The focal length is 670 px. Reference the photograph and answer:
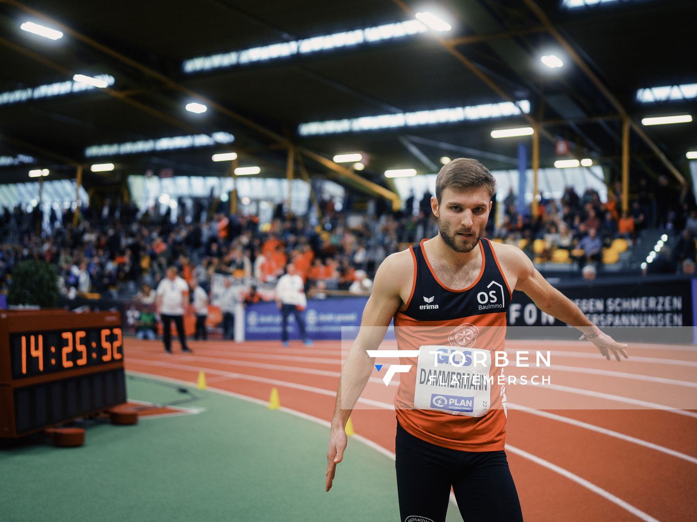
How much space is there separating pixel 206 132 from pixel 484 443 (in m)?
26.5

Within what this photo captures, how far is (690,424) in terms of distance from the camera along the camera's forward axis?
23.1ft

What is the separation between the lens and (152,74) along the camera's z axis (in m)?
21.1

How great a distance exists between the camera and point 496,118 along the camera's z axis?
23730 mm

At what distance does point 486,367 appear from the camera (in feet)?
8.77

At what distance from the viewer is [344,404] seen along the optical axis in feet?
8.82

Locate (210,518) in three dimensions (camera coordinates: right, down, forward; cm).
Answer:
(-96, 179, 462)

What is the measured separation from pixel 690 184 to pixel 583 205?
119 inches

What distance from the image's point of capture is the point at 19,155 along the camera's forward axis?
33.4 metres

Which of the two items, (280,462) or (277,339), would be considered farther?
(277,339)

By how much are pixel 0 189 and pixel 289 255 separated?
35.8 metres

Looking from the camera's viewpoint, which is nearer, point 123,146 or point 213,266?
point 213,266

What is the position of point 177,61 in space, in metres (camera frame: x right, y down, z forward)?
(-5.58, -6.52, 21.71)

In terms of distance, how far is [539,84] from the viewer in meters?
20.3

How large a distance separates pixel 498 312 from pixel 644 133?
24881 mm

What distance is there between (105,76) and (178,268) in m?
7.53

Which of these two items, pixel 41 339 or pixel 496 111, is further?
pixel 496 111

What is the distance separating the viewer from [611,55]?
18.7m

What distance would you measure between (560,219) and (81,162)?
2522cm

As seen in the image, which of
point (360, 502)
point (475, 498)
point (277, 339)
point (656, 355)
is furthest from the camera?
point (277, 339)

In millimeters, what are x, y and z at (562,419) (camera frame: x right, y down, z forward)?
(2455, 1820, 7687)

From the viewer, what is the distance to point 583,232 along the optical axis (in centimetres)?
1729

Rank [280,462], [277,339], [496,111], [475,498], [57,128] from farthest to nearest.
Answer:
[57,128] → [496,111] → [277,339] → [280,462] → [475,498]
